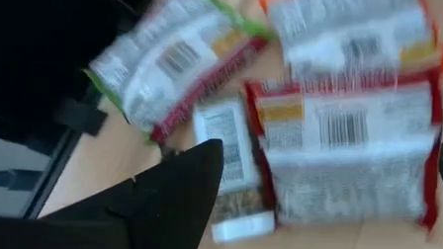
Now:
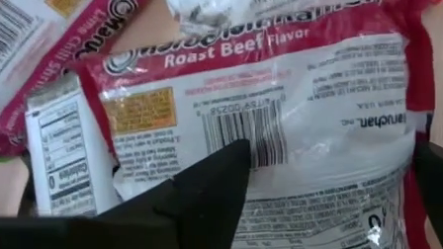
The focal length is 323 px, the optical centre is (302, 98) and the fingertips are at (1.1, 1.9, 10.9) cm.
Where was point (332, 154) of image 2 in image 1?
[392, 140]
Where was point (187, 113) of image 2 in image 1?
[310, 116]
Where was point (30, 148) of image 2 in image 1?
[194, 132]
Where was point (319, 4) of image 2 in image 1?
[382, 67]
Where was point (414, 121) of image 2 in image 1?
[435, 130]
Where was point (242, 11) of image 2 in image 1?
[339, 66]
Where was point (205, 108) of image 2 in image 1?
[321, 114]
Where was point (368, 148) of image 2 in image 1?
[411, 139]
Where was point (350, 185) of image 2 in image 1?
[400, 156]
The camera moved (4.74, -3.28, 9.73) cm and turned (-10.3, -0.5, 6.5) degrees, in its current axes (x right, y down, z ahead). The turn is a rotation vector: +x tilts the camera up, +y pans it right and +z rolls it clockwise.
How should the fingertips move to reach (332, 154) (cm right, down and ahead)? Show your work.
In image 1: (392, 140)
Lens distortion: small
With the camera's turn undone = (392, 140) rotated by (10.3, 0.5, -6.5) degrees = (396, 71)
Parallax in y = 71 - 154 = -83 px
Pixels from centre = 71 - 98 = -27 px
Depth = (focal length * move down - pixels from centre * move ahead) / parallax = (323 * (-3.28) - (-27) * 9.73) / (-83) = (-1059.44 - (-262.71)) / (-83) = -796.73 / (-83) = 9.6 cm
Right of the camera = (x - centre x) * depth / focal length = (332 - 302) * 9.6 / 323 = 0.9 cm
Down from the camera = (y - centre y) * depth / focal length = (154 - 98) * 9.6 / 323 = 1.7 cm
From the fingertips = (right, down, depth) - fingertips = (0.9, 1.7, 9.6) - (1.1, 1.9, 10.9) = (-0.2, -0.2, -1.3) cm
Between the fingers? yes
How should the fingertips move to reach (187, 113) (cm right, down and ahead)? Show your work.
In image 1: (310, 116)
Lens distortion: small
With the camera's turn undone = (310, 116) rotated by (10.3, 0.5, -6.5) degrees = (312, 57)
Parallax in x = 312 - 187 = 125 px
Pixels from centre = 312 - 302 = 10 px
Depth = (focal length * move right - pixels from centre * move ahead) / parallax = (323 * 4.74 - 10 * 9.73) / 125 = (1531.02 - 97.3) / 125 = 1433.72 / 125 = 11.5 cm
Right of the camera = (x - centre x) * depth / focal length = (187 - 302) * 11.5 / 323 = -4.1 cm
Down from the camera = (y - centre y) * depth / focal length = (113 - 98) * 11.5 / 323 = 0.5 cm
From the fingertips = (right, down, depth) - fingertips = (-4.1, 0.5, 11.5) - (1.1, 1.9, 10.9) = (-5.2, -1.4, 0.6) cm
Between the fingers? no
